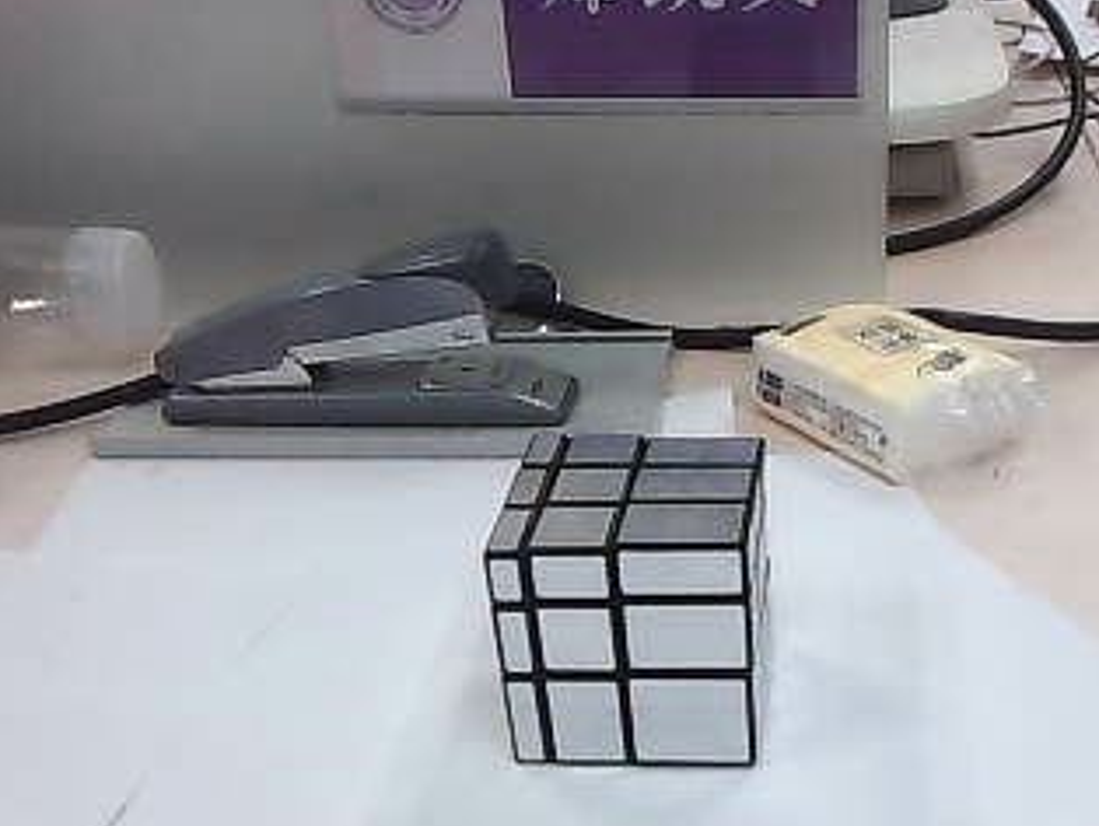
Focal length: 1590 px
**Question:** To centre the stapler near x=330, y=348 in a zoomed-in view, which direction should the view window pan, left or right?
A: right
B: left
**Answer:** B

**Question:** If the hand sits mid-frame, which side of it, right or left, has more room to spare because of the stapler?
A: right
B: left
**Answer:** A

